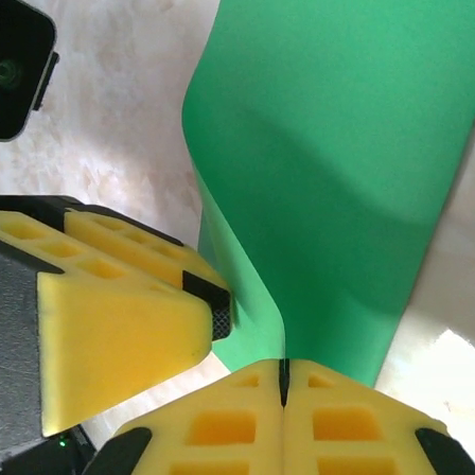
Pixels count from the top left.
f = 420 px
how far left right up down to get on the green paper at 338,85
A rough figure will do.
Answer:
right by 1 cm, up by 6 cm
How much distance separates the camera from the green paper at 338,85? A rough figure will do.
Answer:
11 cm
